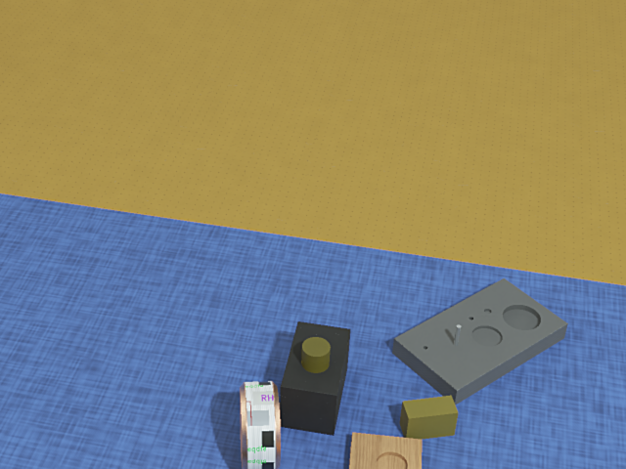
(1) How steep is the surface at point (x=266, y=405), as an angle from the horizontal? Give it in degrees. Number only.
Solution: 15
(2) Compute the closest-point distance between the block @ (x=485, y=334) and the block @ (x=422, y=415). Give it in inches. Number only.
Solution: 0.7
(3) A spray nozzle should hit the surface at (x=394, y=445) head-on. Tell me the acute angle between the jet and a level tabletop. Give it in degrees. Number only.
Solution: 90
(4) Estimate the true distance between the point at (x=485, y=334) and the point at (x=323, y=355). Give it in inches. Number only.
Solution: 8.4
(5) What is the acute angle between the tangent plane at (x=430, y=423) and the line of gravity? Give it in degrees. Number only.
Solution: 0
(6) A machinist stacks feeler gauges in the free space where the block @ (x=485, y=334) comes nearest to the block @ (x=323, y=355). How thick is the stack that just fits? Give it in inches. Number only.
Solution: 2.2
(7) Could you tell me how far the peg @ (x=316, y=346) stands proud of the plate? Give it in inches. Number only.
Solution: 0.9
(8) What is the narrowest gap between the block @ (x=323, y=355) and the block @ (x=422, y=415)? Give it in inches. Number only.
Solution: 2.4
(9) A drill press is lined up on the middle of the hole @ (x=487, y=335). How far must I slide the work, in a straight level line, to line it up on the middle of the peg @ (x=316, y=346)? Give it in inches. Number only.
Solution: 8.0
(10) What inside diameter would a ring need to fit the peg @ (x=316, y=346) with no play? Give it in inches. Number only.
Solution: 1.1
